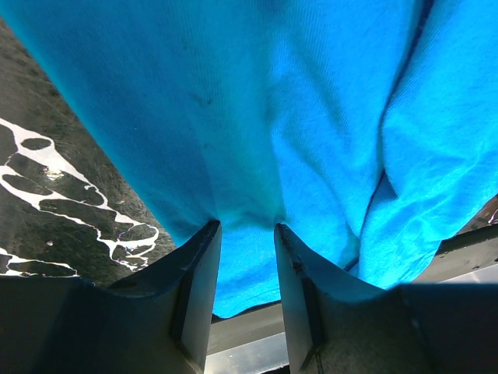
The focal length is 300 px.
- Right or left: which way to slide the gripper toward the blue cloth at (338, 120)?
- Right
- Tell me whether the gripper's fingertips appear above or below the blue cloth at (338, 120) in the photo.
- Below
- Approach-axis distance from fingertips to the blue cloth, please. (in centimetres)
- ~0.8 cm
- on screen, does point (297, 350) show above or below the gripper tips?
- Below
